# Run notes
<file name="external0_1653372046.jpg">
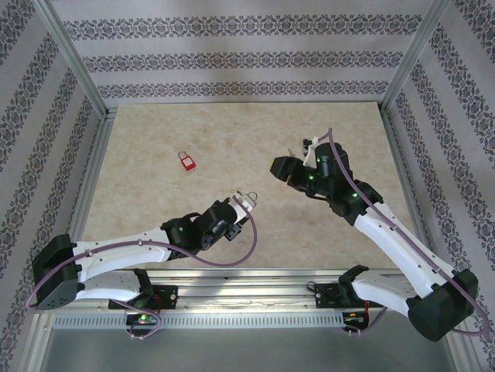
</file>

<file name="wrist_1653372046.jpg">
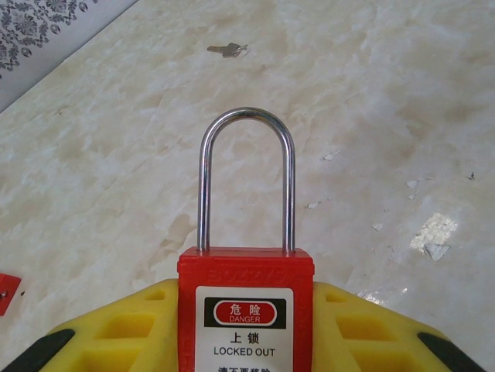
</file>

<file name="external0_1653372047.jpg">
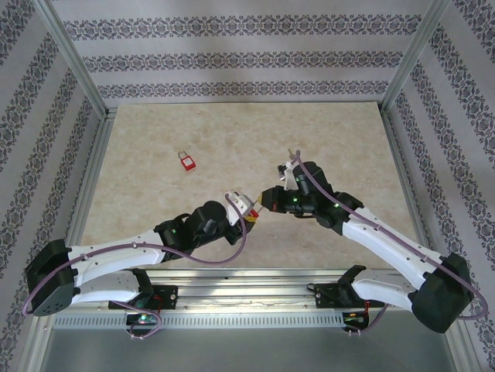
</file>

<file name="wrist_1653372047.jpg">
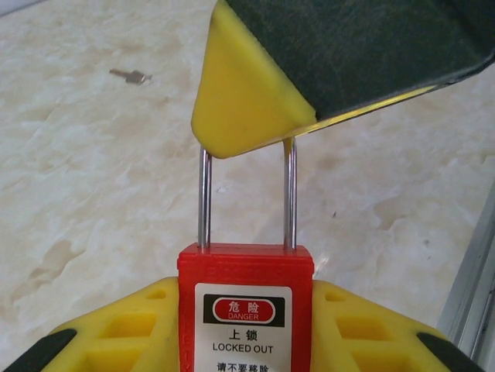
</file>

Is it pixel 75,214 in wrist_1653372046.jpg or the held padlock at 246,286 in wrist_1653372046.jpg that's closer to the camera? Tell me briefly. The held padlock at 246,286 in wrist_1653372046.jpg is closer to the camera.
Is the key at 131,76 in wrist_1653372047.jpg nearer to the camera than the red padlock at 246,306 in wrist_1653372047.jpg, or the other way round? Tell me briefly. Closer: the red padlock
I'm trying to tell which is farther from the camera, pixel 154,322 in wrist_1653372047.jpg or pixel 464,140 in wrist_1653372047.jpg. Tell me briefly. Farther: pixel 464,140 in wrist_1653372047.jpg
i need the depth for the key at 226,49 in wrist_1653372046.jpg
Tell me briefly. Roughly 15.9 inches.
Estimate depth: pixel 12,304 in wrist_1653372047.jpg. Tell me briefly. Pixel 12,304 in wrist_1653372047.jpg sits about 9.4 inches away.
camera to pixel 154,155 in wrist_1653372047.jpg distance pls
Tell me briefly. The camera is 13.0 inches from pixel 154,155 in wrist_1653372047.jpg.
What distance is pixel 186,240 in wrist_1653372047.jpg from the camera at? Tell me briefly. Its depth is about 10.8 inches.
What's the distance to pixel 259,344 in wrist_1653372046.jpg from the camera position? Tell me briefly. Pixel 259,344 in wrist_1653372046.jpg sits about 3.3 inches away.
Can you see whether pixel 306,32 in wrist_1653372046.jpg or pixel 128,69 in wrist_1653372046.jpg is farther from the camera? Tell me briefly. My answer is pixel 128,69 in wrist_1653372046.jpg.
